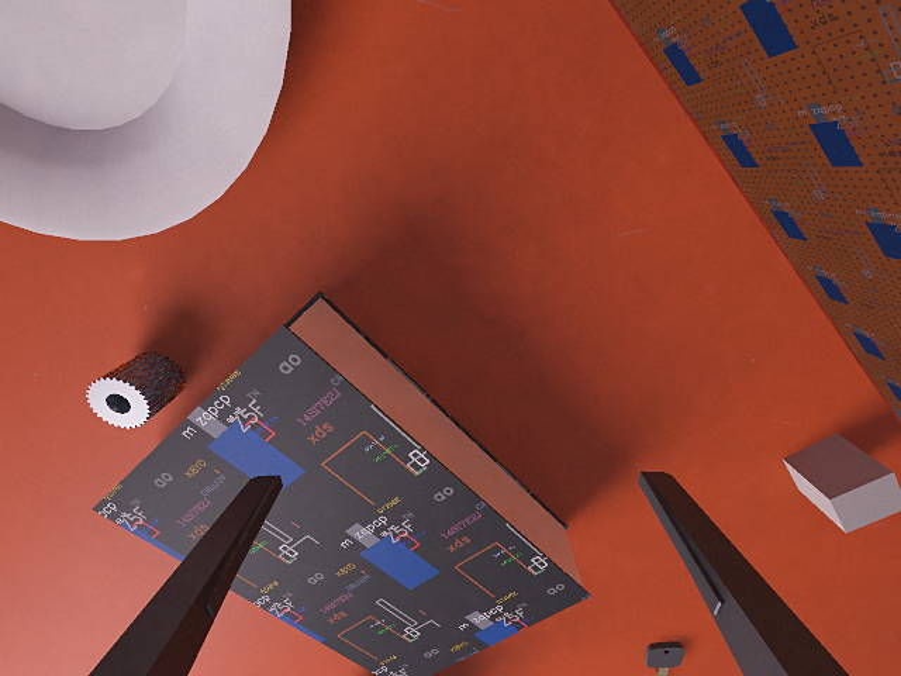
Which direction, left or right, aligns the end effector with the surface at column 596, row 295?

For the surface at column 596, row 295, it's right.

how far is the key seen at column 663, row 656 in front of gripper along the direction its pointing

Approx. 49mm.

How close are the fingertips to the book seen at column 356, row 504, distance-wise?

53mm in a straight line.

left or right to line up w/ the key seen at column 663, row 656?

Right.

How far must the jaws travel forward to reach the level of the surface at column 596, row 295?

That'd be 56mm.

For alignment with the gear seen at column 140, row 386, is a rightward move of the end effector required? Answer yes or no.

no

